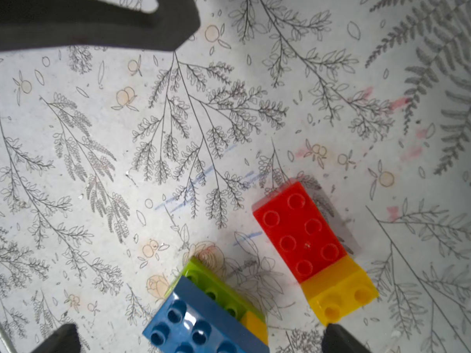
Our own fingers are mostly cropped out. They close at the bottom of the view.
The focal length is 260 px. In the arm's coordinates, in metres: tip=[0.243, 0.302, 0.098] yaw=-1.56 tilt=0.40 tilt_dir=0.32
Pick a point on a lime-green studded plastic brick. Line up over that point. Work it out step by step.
Lime-green studded plastic brick: at (220, 292)
Spot straight below the gripper: (217, 257)
Gap right in the picture ≈ 0.003 m
Gap up in the picture ≈ -0.018 m
Picture right, in the arm's axes = (cos(yaw), sin(yaw)) = (cos(-1.56), sin(-1.56)) = (0.011, -1.000)
Picture up, in the arm's axes = (-sin(yaw), cos(yaw)) = (1.000, 0.011)
Move = gap right × picture right + gap up × picture up = 0.003 × (0.011, -1.000) + (-0.018) × (1.000, 0.011) = (-0.018, -0.003) m
Target = tip + move = (0.243, 0.302) + (-0.018, -0.003) = (0.225, 0.299) m
Distance to move = √((-0.018)² + (-0.003)²) = 0.018 m
Lined up already (within 0.02 m)? 0.018 < 0.02, so yes
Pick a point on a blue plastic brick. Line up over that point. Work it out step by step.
Blue plastic brick: at (192, 329)
Spot straight below the gripper: (217, 257)
Gap right in the picture ≈ -0.009 m
Gap up in the picture ≈ -0.020 m
Picture right, in the arm's axes = (cos(yaw), sin(yaw)) = (cos(-1.56), sin(-1.56)) = (0.011, -1.000)
Picture up, in the arm's axes = (-sin(yaw), cos(yaw)) = (1.000, 0.011)
Move = gap right × picture right + gap up × picture up = -0.009 × (0.011, -1.000) + (-0.020) × (1.000, 0.011) = (-0.020, 0.009) m
Target = tip + move = (0.243, 0.302) + (-0.020, 0.009) = (0.223, 0.311) m
Distance to move = √((-0.020)² + 0.009²) = 0.022 m
Lined up already (within 0.02 m)? 0.022 ≥ 0.02, so no
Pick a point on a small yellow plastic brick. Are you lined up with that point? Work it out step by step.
Small yellow plastic brick: at (340, 289)
Spot straight below the gripper: (217, 257)
Gap right in the picture ≈ 0.065 m
Gap up in the picture ≈ 0.001 m
Picture right, in the arm's axes = (cos(yaw), sin(yaw)) = (cos(-1.56), sin(-1.56)) = (0.011, -1.000)
Picture up, in the arm's axes = (-sin(yaw), cos(yaw)) = (1.000, 0.011)
Move = gap right × picture right + gap up × picture up = 0.065 × (0.011, -1.000) + 0.001 × (1.000, 0.011) = (0.002, -0.065) m
Target = tip + move = (0.243, 0.302) + (0.002, -0.065) = (0.245, 0.237) m
Distance to move = √(0.002² + (-0.065)²) = 0.065 m
Lined up (within 0.02 m)? 0.065 ≥ 0.02, so no
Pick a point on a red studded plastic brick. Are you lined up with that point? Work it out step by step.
Red studded plastic brick: at (295, 227)
Spot straight below the gripper: (217, 257)
Gap right in the picture ≈ 0.046 m
Gap up in the picture ≈ 0.027 m
Picture right, in the arm's axes = (cos(yaw), sin(yaw)) = (cos(-1.56), sin(-1.56)) = (0.011, -1.000)
Picture up, in the arm's axes = (-sin(yaw), cos(yaw)) = (1.000, 0.011)
Move = gap right × picture right + gap up × picture up = 0.046 × (0.011, -1.000) + 0.027 × (1.000, 0.011) = (0.028, -0.046) m
Target = tip + move = (0.243, 0.302) + (0.028, -0.046) = (0.271, 0.256) m
Distance to move = √(0.028² + (-0.046)²) = 0.054 m
Lined up (within 0.02 m)? 0.054 ≥ 0.02, so no
